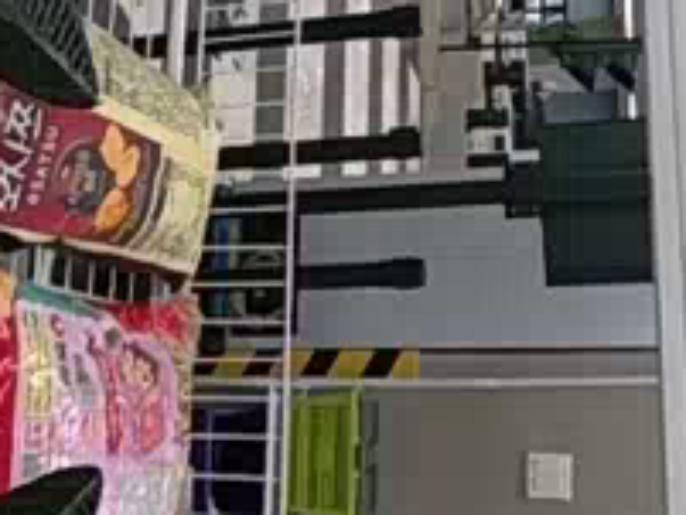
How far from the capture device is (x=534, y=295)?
2092 millimetres

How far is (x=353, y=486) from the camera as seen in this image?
1790 mm

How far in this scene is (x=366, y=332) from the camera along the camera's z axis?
223.1 cm

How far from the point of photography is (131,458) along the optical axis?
39.7 cm

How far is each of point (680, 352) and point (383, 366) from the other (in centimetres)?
173.8

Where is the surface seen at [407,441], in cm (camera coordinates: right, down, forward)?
(18.0, 50.6, 199.7)

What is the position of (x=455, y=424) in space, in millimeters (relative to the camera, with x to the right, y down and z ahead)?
(306, 452, 1963)

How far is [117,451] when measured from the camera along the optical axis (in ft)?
1.261

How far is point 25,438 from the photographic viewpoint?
0.322 meters

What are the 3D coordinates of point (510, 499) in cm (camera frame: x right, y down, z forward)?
(43.6, 63.0, 187.1)

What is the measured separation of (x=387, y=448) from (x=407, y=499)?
14.8 cm

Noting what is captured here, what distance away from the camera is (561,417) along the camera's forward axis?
187.3 cm

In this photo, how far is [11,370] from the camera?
0.321 meters

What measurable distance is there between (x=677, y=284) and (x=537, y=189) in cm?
94.5

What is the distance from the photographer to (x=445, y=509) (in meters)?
1.927
